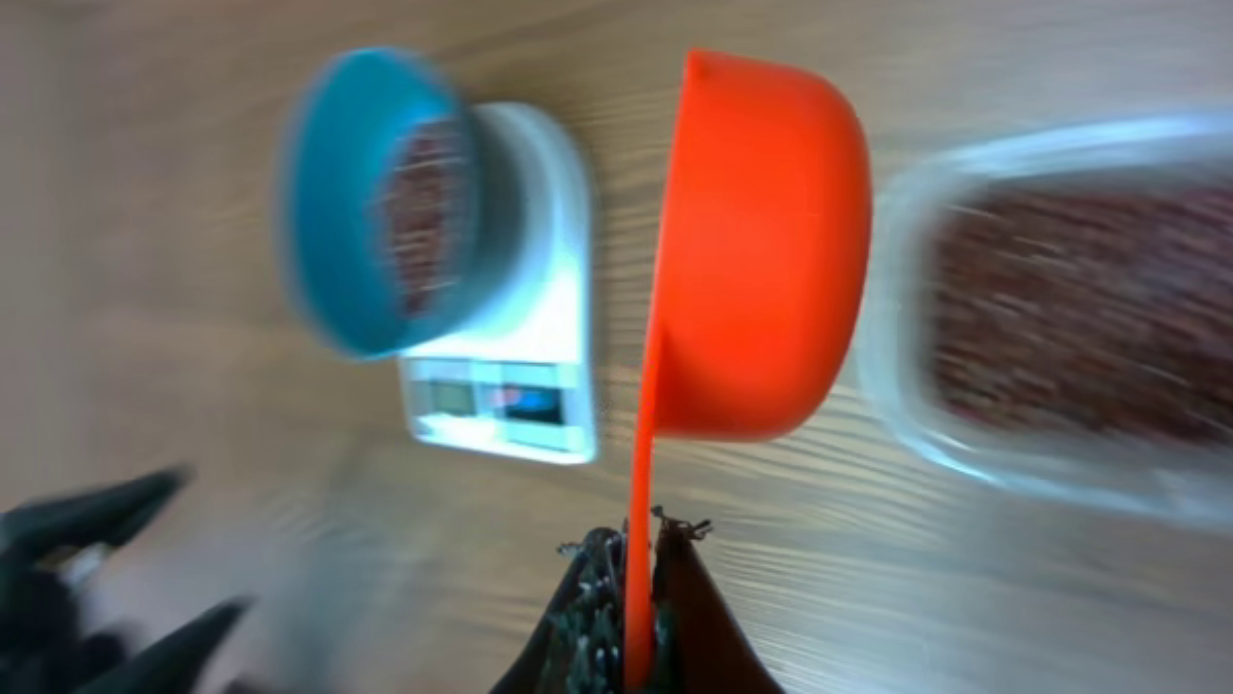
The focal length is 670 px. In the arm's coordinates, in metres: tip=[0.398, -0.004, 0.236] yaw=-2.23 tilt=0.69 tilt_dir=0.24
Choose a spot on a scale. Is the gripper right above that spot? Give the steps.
Scale: pixel (497, 377)
Where the gripper would land: (928, 402)
Error right in the picture ≈ -0.265 m
Error up in the picture ≈ -0.009 m, ignoring height (the point only appears above the landing spot because of the viewpoint)
Picture right, in the arm's axes = (cos(yaw), sin(yaw)) = (cos(-2.23), sin(-2.23)) = (-0.612, -0.790)
Picture up, in the arm's axes = (-sin(yaw), cos(yaw)) = (0.790, -0.612)
Move = error right × picture right + error up × picture up = -0.265 × (-0.612, -0.790) + (-0.009) × (0.790, -0.612) = (0.155, 0.215) m
Goal = tip + move = (0.398, -0.004) + (0.155, 0.215) = (0.553, 0.211) m
Distance to move = √(0.155² + 0.215²) = 0.265 m
Lined up (within 0.02 m)? 0.265 ≥ 0.02, so no
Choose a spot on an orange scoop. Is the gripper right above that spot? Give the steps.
Orange scoop: pixel (766, 200)
Where the gripper would land: (928, 402)
Error right in the picture ≈ 0.011 m, ignoring height (the point only appears left of the landing spot because of the viewpoint)
Error up in the picture ≈ 0.053 m
Picture right, in the arm's axes = (cos(yaw), sin(yaw)) = (cos(-2.23), sin(-2.23)) = (-0.612, -0.790)
Picture up, in the arm's axes = (-sin(yaw), cos(yaw)) = (0.790, -0.612)
Move = error right × picture right + error up × picture up = 0.011 × (-0.612, -0.790) + 0.053 × (0.790, -0.612) = (0.035, -0.041) m
Goal = tip + move = (0.398, -0.004) + (0.035, -0.041) = (0.433, -0.045) m
Distance to move = √(0.035² + (-0.041)²) = 0.054 m
Lined up (within 0.02 m)? 0.054 ≥ 0.02, so no
